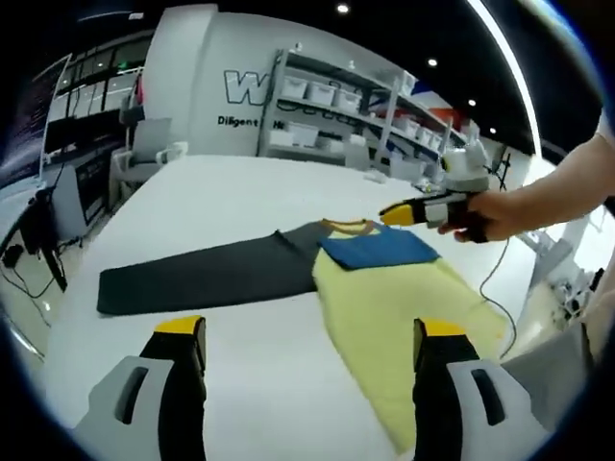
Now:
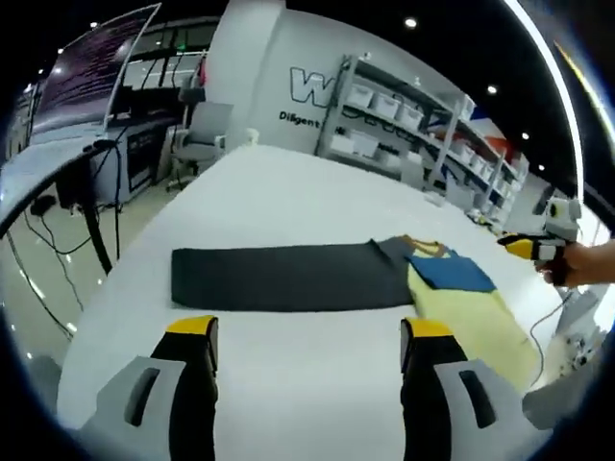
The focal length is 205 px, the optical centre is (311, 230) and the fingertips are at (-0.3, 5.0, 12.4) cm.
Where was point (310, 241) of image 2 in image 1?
[225, 240]
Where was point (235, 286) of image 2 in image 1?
[146, 293]
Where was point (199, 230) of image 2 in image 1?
[128, 249]
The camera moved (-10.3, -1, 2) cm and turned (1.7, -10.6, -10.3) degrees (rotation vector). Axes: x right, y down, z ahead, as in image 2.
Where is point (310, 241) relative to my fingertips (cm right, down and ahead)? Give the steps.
In image 1: (225, 240)
Lens distortion: too large to triangulate
Depth by eye: about 32.5 cm
Right of the camera = (x - centre x) * depth / focal length = (310 - 311) * 32.5 / 205 = -0.2 cm
Down from the camera = (y - centre y) * depth / focal length = (241 - 230) * 32.5 / 205 = 1.7 cm
From the fingertips = (right, down, depth) - fingertips = (-0.2, 1.7, 32.5) - (-0.3, 5.0, 12.4) = (0.1, -3.3, 20.1) cm
Between the fingers? no
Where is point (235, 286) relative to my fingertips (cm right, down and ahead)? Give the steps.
In image 1: (146, 293)
Lens distortion: too large to triangulate
Depth by eye: about 20.5 cm
Right of the camera: about -8.2 cm
Down from the camera: about 6.1 cm
From the fingertips = (right, down, depth) - fingertips = (-8.2, 6.1, 20.5) - (-0.3, 5.0, 12.4) = (-7.9, 1.1, 8.1) cm
Between the fingers? no
